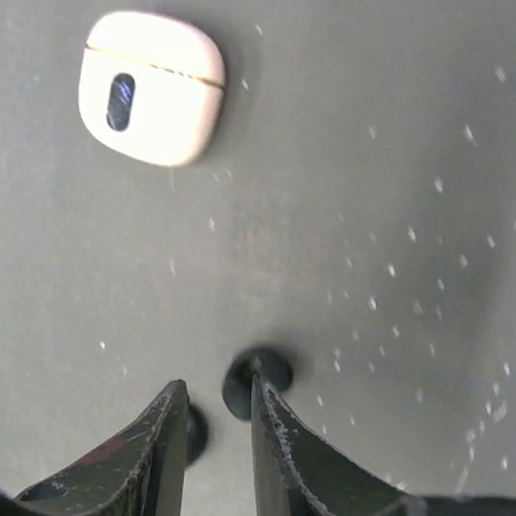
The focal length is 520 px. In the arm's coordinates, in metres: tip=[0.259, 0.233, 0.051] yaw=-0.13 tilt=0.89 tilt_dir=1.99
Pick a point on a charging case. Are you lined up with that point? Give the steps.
Charging case: pixel (151, 73)
Where the gripper would land if lowered straight down: (279, 366)
Gap right in the picture ~ -0.034 m
Gap up in the picture ~ 0.094 m
Picture right, in the arm's axes = (cos(yaw), sin(yaw)) = (cos(-0.13), sin(-0.13)) = (0.992, -0.130)
Picture up, in the arm's axes = (-sin(yaw), cos(yaw)) = (0.130, 0.992)
Move = gap right * picture right + gap up * picture up = -0.034 * (0.992, -0.130) + 0.094 * (0.130, 0.992) = (-0.022, 0.098) m
New position = tip + move = (0.259, 0.233) + (-0.022, 0.098) = (0.237, 0.331) m
Length of the move = sqrt((-0.022)**2 + 0.098**2) = 0.100 m
Lined up (within 0.02 m)? 0.100 >= 0.02, so no
